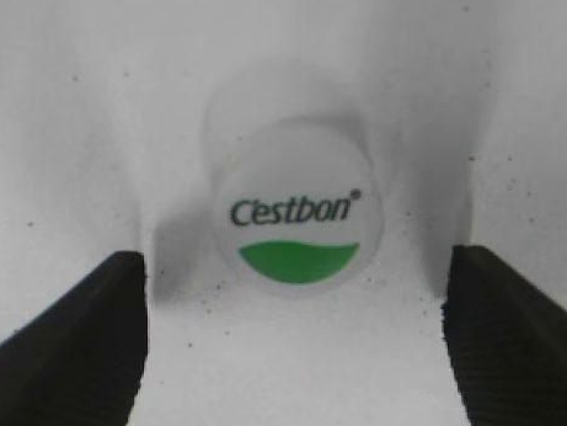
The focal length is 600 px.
Input: The point at (392,340) closer than the cap at (292,214)? (yes/no)
Output: no
Input: For the point at (49,73) and the point at (149,408), which is farther from the camera?
Output: the point at (149,408)
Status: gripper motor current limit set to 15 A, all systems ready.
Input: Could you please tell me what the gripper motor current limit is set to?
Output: The gripper motor current limit is set to 15 A.
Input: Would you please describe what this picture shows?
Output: A bottle with a white cap, printed with a brand name and a green shape, is seen from above on a pale speckled surface, with two dark gripper fingers at the lower corners.
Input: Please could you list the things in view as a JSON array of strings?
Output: ["bottle with a white and green cap", "pale speckled surface", "left dark gripper finger", "right dark gripper finger"]
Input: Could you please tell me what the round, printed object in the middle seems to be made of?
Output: Plastic, by the look of it
